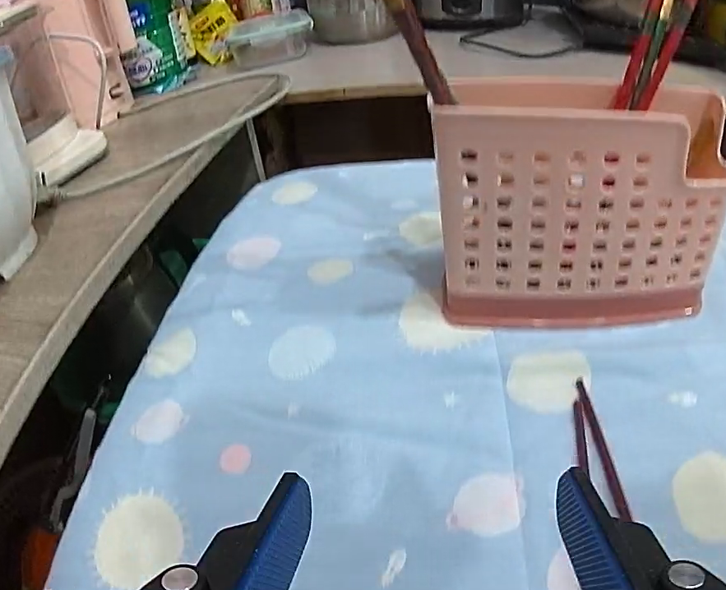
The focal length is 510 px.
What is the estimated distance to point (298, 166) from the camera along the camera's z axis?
34.40 inches

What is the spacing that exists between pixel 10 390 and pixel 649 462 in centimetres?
38.3

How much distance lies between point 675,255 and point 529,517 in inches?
7.35

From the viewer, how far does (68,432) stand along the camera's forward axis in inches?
22.02

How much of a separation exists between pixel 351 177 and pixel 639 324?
32.3cm

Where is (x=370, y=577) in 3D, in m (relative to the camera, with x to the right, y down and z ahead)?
(0.000, 0.133, 0.213)

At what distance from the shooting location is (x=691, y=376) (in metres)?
0.262

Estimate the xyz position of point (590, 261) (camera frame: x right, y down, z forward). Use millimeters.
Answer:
(136, -22, 282)

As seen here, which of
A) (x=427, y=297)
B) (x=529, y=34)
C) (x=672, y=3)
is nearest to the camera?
(x=672, y=3)

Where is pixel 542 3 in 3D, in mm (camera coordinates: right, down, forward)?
(408, -730, 1038)

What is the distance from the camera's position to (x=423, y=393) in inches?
11.50

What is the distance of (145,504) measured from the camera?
26.1cm

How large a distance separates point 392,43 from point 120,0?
47.0cm

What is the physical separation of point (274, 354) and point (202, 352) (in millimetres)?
56

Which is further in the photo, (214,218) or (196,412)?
(214,218)

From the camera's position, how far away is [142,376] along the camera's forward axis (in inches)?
13.51

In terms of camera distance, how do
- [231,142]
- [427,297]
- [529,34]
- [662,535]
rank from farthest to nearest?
[529,34], [231,142], [427,297], [662,535]

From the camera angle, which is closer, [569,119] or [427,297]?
[569,119]

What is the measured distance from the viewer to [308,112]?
801 millimetres

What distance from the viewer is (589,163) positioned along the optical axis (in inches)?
9.49

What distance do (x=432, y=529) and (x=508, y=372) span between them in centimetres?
10.8

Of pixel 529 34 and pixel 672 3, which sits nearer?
pixel 672 3

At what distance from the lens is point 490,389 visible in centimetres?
28.5
